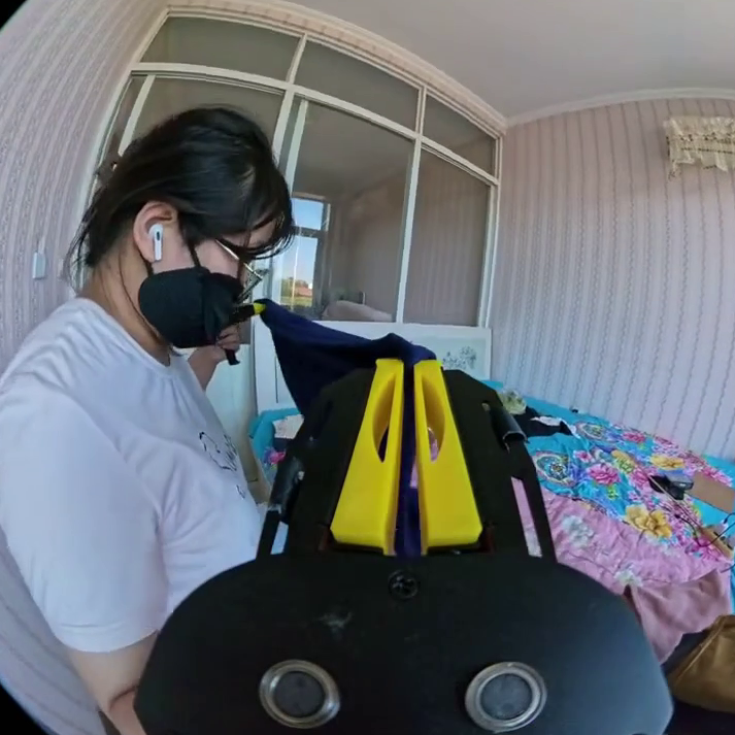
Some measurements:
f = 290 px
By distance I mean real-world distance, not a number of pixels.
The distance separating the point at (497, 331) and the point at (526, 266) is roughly 0.61m.
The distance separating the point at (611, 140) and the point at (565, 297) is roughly 1.25m.
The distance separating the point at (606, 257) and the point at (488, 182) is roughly 1.14m.
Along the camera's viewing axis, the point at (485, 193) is 2.06m out.
